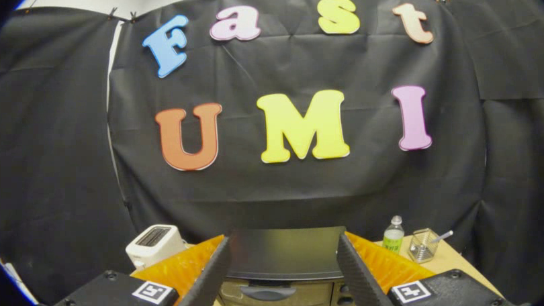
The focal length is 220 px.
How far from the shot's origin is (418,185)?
2.495 feet

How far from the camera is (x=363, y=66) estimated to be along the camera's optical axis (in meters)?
0.813

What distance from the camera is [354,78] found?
819 mm

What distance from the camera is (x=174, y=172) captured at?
86.9 cm

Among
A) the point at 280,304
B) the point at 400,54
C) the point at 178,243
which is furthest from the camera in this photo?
the point at 400,54

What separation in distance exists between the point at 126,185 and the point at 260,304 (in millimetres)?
900

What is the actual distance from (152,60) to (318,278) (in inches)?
48.29

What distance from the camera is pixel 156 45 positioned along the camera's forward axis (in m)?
0.887

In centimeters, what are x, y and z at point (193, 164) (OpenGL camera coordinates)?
(-33.1, -5.3, -86.4)

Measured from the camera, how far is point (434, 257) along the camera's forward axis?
474 mm

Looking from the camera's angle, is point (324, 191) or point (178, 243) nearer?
point (178, 243)

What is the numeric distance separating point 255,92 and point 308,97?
21.9cm

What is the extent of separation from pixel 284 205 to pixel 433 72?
0.961 metres

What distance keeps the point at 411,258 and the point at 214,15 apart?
1.491m

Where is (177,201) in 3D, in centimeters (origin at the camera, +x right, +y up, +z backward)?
(-41.6, -24.2, -86.1)

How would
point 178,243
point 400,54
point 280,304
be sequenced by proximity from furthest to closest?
point 400,54 > point 178,243 > point 280,304

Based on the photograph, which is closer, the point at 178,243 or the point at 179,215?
the point at 178,243

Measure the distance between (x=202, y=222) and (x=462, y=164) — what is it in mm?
1219

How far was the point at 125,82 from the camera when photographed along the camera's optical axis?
0.893m

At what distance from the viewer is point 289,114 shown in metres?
0.849

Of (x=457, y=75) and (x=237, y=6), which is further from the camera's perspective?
(x=237, y=6)

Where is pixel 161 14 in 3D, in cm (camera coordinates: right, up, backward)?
(-68.0, 94.2, -88.5)

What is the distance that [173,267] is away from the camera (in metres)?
0.092
